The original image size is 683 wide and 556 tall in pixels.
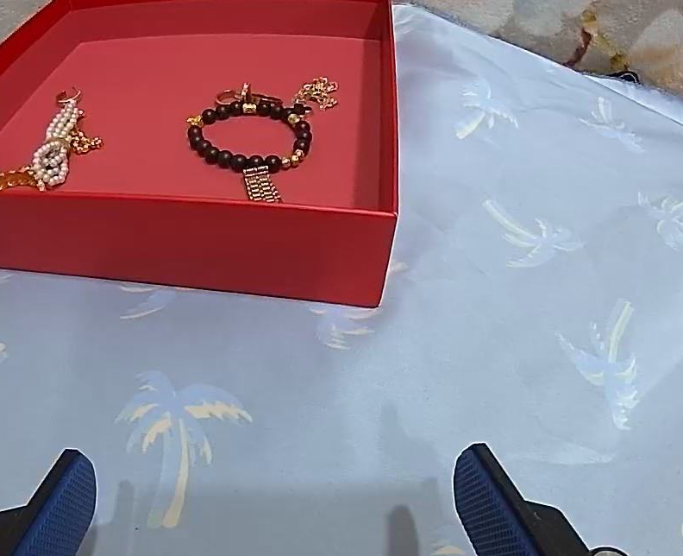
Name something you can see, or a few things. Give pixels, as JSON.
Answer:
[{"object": "small gold chain", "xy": [316, 93]}]

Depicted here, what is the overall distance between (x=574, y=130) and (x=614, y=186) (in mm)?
47

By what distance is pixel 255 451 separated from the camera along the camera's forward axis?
15.3 cm

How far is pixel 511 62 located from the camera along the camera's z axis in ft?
1.078

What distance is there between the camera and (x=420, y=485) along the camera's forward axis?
0.490ft

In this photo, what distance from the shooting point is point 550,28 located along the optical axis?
0.361 meters

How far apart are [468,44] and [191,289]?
25.6cm

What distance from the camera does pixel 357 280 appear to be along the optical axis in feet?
0.636

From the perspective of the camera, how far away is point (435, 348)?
0.625 ft

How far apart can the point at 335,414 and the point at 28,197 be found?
0.135m

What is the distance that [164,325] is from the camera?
0.190 m

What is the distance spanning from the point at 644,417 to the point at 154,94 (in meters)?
0.309

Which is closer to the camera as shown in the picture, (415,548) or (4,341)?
(415,548)

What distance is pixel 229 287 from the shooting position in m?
0.202

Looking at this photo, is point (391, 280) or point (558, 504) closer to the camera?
point (558, 504)

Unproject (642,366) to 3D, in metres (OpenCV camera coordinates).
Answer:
(0.121, 0.033, 0.188)

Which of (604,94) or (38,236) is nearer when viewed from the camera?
(38,236)

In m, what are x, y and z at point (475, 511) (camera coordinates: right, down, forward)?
(0.030, 0.049, 0.103)
